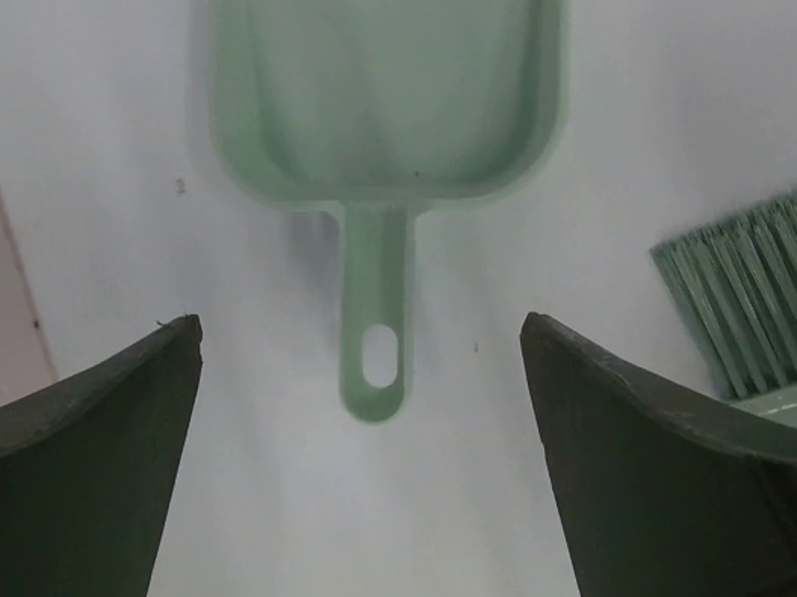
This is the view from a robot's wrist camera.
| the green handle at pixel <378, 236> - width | 29mm |
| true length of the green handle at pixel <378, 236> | 94mm |
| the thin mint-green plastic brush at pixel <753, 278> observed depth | 212mm |
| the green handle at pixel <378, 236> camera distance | 249mm |
